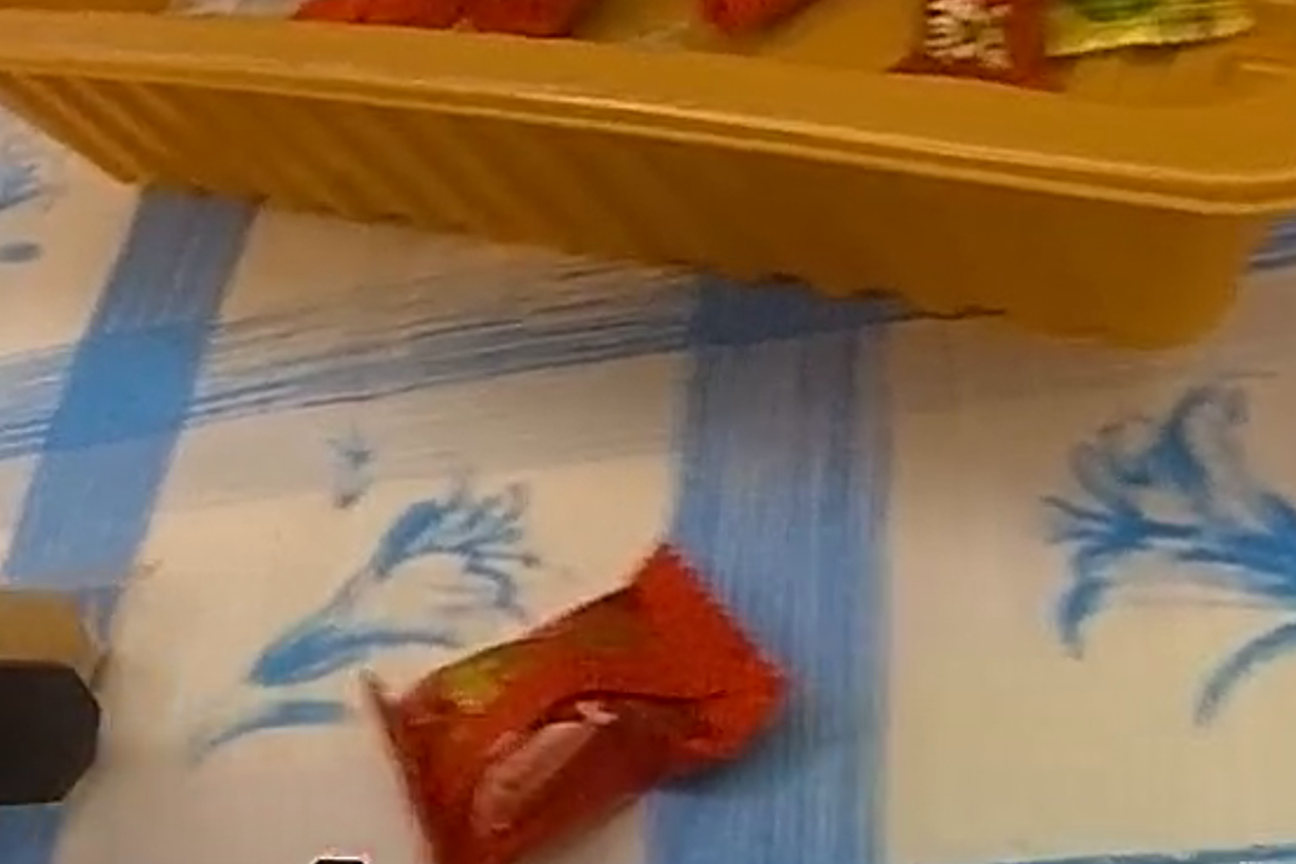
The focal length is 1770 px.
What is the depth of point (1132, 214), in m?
0.20
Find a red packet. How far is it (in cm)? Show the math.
Location: (522, 743)
Edge pixels: (409, 795), (746, 634)
Size in pixels = √((746 - 409)² + (795 - 634)²) = 373 px
Real size ≈ 4.4 cm
Depth = focal length · real size / size in pixels = 1770 · 4.4 / 373 = 20.9 cm
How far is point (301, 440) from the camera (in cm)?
26.5
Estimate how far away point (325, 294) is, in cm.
28.4
